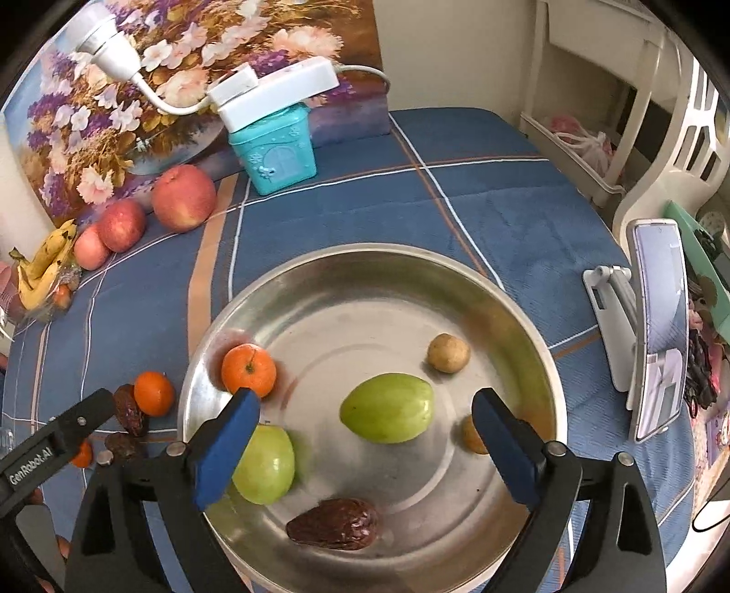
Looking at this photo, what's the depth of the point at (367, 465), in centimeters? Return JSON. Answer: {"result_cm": 15.0}
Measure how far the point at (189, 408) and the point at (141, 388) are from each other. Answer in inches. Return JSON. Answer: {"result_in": 2.2}
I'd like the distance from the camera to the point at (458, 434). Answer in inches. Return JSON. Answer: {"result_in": 6.0}
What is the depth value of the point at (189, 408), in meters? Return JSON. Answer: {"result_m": 0.145}
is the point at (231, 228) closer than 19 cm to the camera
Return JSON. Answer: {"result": false}
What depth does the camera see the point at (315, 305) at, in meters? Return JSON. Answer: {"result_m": 0.193}
